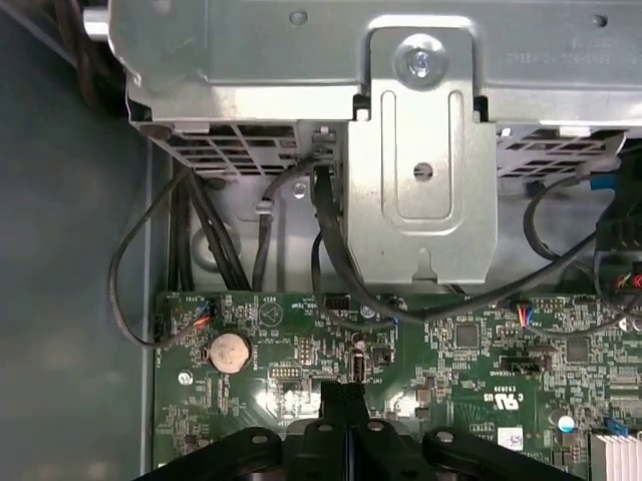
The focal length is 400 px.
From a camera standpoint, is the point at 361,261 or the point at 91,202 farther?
the point at 91,202

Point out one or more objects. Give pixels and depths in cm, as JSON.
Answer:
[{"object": "steel drive cage", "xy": [421, 150], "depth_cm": 12.8}, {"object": "small white sticker", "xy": [511, 437], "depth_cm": 20.4}]

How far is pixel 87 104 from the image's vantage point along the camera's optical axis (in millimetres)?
145

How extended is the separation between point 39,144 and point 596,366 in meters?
0.265

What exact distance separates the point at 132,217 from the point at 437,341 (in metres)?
0.164

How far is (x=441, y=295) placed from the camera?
0.681 feet

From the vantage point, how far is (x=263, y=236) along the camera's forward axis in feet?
0.733

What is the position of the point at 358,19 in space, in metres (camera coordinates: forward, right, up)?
(0.130, 0.013, 0.074)

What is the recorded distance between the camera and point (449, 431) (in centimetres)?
10.9

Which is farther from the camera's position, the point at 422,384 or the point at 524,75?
the point at 422,384

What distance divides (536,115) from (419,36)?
0.047 meters

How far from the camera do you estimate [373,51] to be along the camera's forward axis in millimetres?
129

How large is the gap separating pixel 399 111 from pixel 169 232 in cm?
14.9

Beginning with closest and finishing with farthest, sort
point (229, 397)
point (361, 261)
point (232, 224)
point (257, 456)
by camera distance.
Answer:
point (257, 456) → point (361, 261) → point (229, 397) → point (232, 224)

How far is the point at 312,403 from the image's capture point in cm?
20.4

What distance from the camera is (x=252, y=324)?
8.16 inches

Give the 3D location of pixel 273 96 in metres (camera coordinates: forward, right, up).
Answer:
(0.131, -0.015, 0.049)

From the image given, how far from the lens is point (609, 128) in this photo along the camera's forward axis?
0.136 meters
